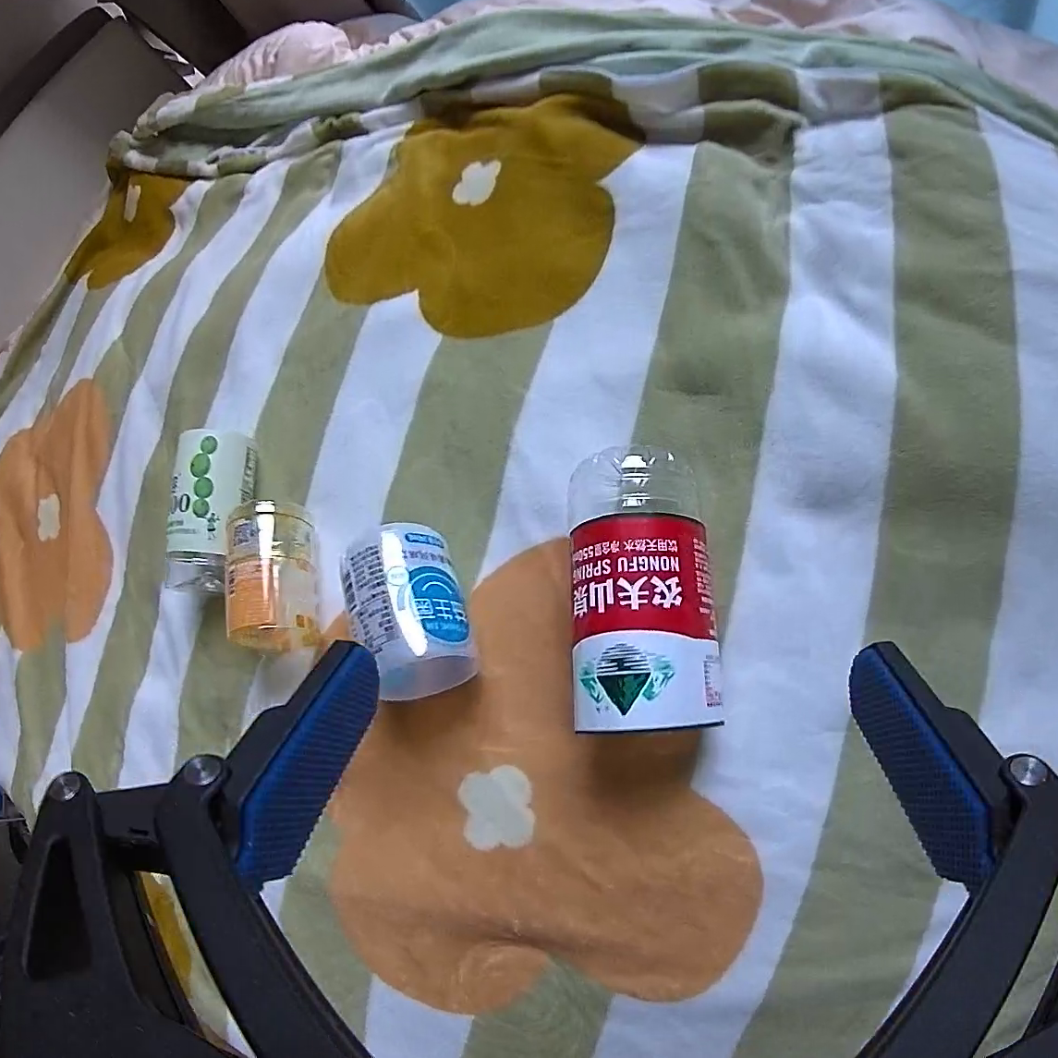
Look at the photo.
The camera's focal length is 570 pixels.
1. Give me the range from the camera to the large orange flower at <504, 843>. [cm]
23.6 cm
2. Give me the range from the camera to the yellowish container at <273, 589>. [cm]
26.5 cm
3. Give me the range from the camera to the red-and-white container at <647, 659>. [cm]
20.0 cm
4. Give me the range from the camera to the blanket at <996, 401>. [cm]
23.5 cm
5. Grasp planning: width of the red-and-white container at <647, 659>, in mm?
56 mm
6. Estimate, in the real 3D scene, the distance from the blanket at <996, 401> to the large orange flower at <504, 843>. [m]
0.327 m
